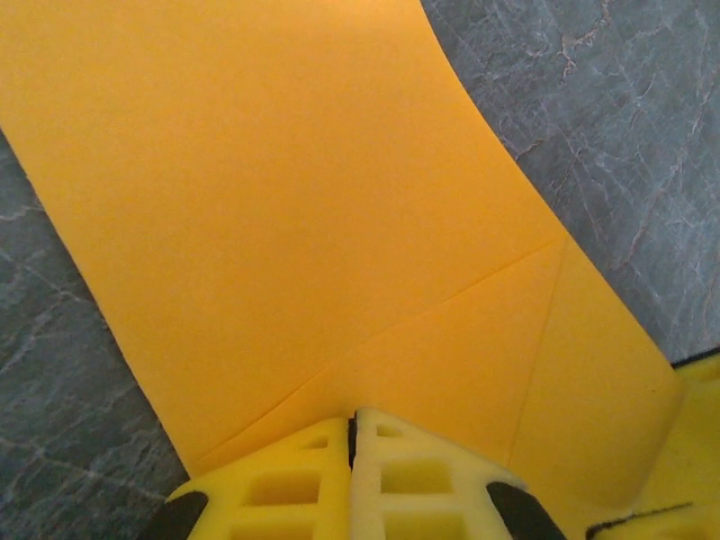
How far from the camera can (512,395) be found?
0.120 meters

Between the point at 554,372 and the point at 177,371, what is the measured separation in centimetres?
10.3

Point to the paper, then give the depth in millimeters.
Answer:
(282,203), 89 millimeters

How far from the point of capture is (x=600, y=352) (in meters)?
0.140

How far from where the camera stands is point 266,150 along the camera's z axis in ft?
0.288

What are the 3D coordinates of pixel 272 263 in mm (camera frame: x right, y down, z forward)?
(-16, -1, 87)

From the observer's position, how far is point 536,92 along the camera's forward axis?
132mm

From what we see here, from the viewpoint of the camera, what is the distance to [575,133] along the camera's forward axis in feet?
0.462

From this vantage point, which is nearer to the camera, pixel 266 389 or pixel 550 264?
pixel 266 389

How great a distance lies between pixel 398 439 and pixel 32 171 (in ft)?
0.244

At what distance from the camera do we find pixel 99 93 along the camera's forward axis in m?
0.073

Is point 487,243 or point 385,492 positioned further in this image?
point 487,243

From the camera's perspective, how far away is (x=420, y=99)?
10.9cm

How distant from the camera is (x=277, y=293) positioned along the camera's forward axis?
8.8cm

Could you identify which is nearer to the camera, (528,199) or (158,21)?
(158,21)

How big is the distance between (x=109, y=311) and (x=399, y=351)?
2.36 inches

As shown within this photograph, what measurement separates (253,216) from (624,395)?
0.427 ft

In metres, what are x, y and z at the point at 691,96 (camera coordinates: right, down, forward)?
(0.140, -0.073, 0.182)
